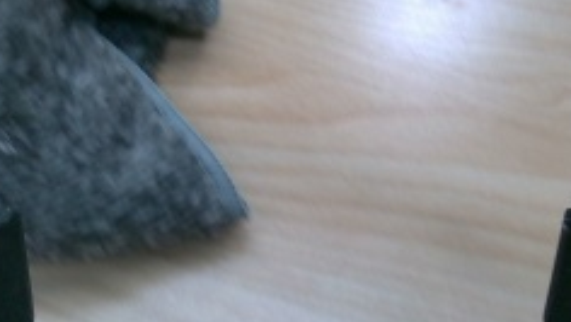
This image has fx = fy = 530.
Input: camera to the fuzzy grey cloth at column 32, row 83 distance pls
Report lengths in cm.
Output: It's about 13.1 cm away.
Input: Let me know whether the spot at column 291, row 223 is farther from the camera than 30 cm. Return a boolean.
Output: False
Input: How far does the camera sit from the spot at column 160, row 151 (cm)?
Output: The spot at column 160, row 151 sits about 13.8 cm away.
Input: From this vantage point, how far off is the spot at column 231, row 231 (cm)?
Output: Around 15.3 cm.
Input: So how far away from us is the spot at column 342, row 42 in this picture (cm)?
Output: The depth is 20.6 cm.
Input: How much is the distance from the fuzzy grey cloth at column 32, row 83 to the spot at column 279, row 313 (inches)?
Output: Somewhere around 3.5 in.
